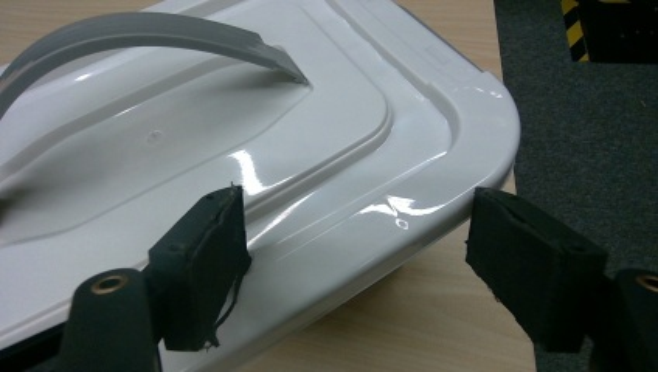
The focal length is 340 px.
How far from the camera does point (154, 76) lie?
0.184m

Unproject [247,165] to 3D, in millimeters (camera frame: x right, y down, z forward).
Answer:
(-33, -9, 140)

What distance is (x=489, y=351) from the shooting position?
0.194 metres

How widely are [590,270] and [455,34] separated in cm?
32.1

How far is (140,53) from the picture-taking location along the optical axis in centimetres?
19.5

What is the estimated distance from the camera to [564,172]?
0.912 meters

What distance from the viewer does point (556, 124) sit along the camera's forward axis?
988 millimetres

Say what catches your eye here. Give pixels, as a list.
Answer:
- glossy lid (256, 132)

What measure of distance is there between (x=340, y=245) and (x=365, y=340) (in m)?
0.133

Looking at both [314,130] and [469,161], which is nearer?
[469,161]

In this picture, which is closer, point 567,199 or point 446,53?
point 446,53

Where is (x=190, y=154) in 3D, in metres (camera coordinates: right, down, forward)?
(-0.063, -0.015, 0.155)

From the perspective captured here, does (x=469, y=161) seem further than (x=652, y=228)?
No

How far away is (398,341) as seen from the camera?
203 mm

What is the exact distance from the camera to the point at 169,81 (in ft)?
0.598

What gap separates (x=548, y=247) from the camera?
2.70 inches

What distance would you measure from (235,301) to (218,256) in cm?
2.2

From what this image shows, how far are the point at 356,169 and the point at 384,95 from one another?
0.047m
